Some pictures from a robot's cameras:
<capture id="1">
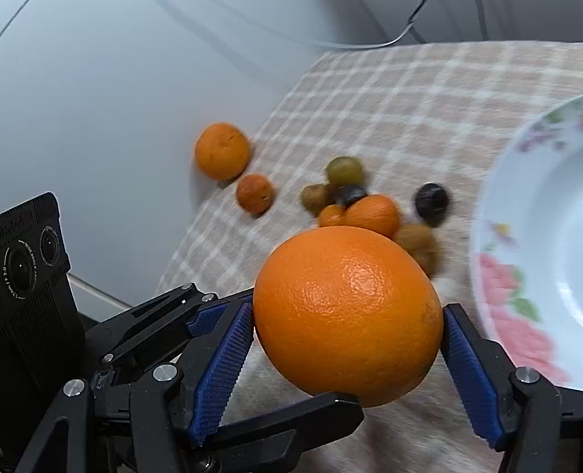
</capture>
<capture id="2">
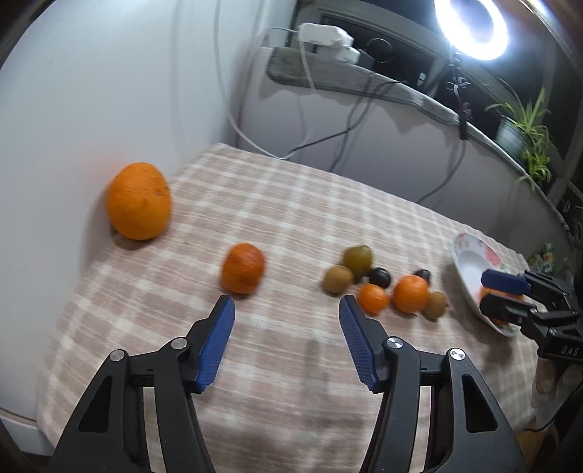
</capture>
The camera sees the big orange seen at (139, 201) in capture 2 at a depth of 15.6 cm.
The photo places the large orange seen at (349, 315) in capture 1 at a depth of 9.0 cm.
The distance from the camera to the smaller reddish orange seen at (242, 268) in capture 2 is 15.5 cm.
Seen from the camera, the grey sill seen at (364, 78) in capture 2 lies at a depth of 33.9 cm.
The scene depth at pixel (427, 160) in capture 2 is 43.3 cm.
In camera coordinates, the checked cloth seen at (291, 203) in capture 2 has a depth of 27.0 cm.
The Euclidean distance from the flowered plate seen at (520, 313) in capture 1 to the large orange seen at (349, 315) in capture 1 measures 8.6 cm.
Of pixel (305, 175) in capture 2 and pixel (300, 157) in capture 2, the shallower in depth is pixel (305, 175) in capture 2.
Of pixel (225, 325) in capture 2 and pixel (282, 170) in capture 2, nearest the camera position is pixel (225, 325) in capture 2.
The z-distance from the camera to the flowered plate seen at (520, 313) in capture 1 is 11.6 cm.
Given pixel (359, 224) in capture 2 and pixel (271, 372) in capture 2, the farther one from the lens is pixel (359, 224) in capture 2.
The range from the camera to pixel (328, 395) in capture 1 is 8.6 cm.
